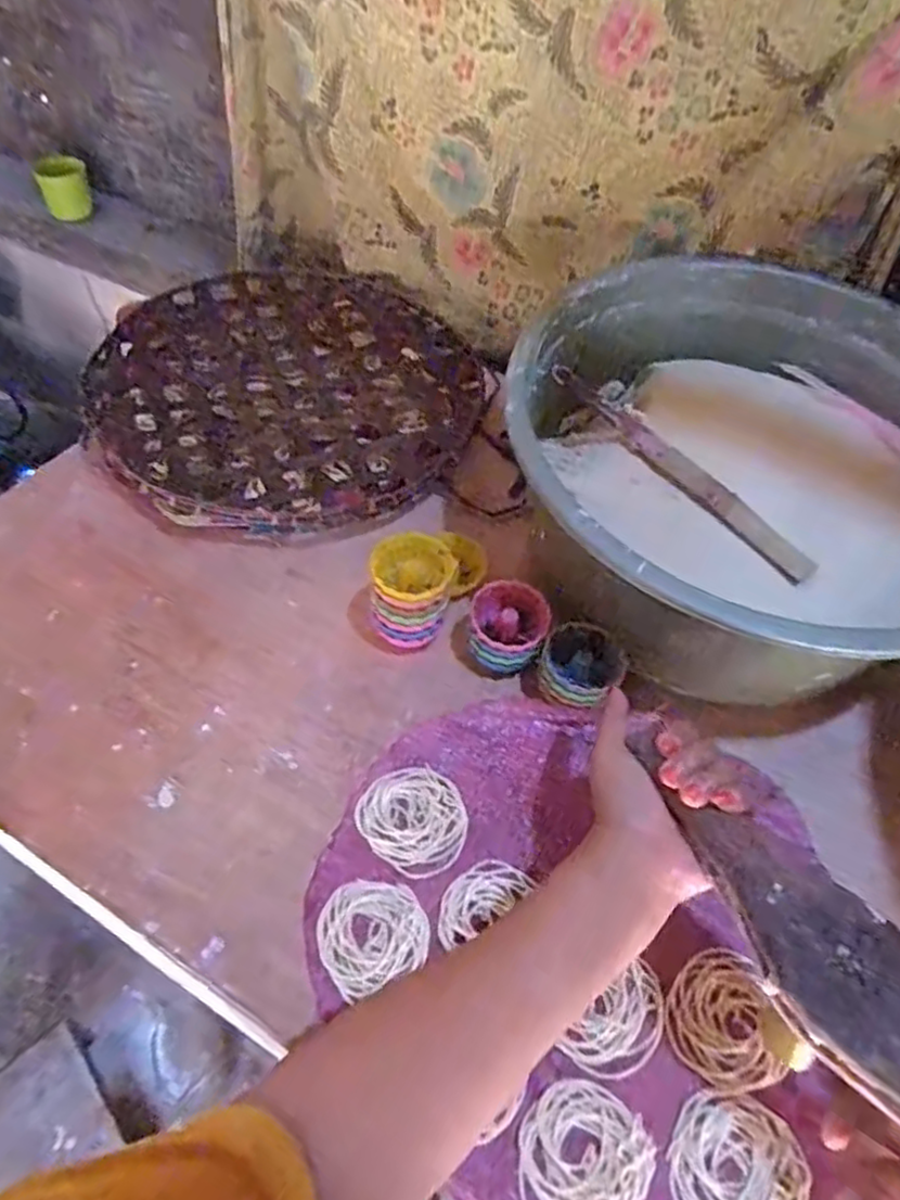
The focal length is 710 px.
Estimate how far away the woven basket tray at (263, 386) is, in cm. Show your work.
Edges: (81, 397), (492, 397)
Actual size ≈ 42.6 cm
Size in pixels = 492 - 81 = 411 px
Distance = focal length · actual size / size in pixels = 710 · 42.6 / 411 = 73.6 cm
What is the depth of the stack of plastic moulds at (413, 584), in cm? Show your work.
Edges: (413, 532), (413, 651)
Actual size ≈ 9.6 cm
Size in pixels = 651 - 532 = 119 px
Distance = focal length · actual size / size in pixels = 710 · 9.6 / 119 = 57.3 cm
